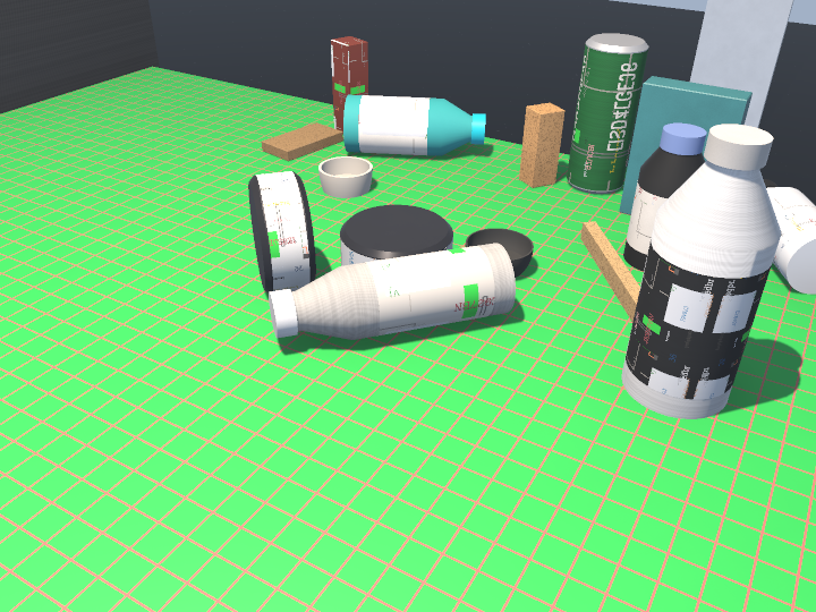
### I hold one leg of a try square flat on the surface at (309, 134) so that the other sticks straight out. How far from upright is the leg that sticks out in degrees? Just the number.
0

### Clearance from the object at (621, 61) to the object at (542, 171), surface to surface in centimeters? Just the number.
1.1

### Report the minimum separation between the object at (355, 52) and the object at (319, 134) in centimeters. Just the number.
1.2

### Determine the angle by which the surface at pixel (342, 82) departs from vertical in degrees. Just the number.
0

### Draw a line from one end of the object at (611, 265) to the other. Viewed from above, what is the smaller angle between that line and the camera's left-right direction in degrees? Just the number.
84

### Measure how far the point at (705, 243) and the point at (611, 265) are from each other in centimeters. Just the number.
17.6

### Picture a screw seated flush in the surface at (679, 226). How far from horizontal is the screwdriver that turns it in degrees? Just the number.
30

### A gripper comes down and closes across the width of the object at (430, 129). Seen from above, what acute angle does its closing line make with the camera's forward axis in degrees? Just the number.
5

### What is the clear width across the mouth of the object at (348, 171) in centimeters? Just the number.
4.5

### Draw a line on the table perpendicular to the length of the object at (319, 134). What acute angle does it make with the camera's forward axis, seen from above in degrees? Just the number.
49

